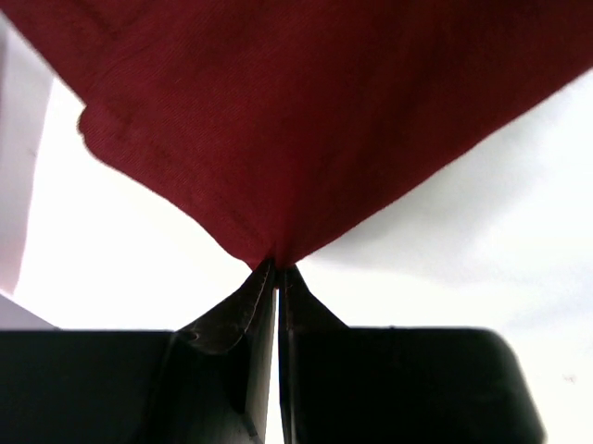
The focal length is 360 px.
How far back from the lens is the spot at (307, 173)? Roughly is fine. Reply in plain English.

Its depth is about 122 millimetres.

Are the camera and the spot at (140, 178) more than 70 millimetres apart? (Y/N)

Y

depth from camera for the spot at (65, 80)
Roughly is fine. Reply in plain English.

132 millimetres.

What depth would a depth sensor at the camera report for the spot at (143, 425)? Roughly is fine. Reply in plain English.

Somewhere near 29 millimetres.

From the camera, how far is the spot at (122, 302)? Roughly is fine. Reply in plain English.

Estimated at 244 millimetres.

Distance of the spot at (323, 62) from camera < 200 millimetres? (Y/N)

Y

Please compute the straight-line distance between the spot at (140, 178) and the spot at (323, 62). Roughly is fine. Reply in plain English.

Roughly 88 millimetres in a straight line.

